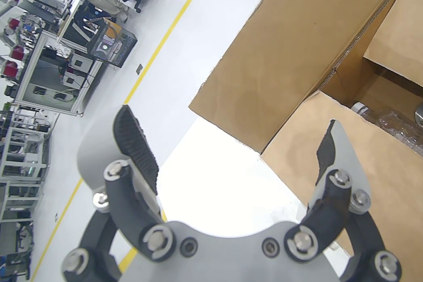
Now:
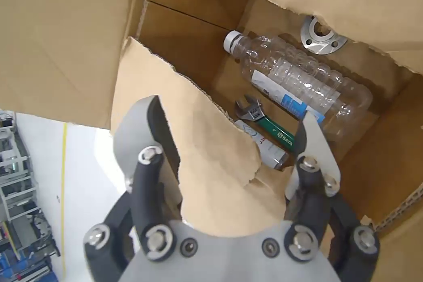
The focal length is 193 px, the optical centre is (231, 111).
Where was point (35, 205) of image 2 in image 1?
[29, 216]
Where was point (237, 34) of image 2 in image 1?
[363, 105]
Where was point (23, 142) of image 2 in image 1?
[49, 150]
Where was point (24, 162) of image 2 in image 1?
[41, 169]
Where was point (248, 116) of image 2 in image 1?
hidden
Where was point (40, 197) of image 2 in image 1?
[39, 209]
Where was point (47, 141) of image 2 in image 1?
[74, 156]
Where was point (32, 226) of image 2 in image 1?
[16, 237]
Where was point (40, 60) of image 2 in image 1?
[245, 89]
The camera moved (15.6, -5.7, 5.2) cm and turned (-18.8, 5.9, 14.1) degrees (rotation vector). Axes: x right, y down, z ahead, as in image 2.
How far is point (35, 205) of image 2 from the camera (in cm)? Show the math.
Same point in image 1: (29, 216)
Lens distortion: too large to triangulate
Depth by eye ≈ 348.6 cm
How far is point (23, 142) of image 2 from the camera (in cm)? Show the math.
Same point in image 1: (49, 150)
Lens distortion: too large to triangulate
Depth by eye ≈ 338.2 cm
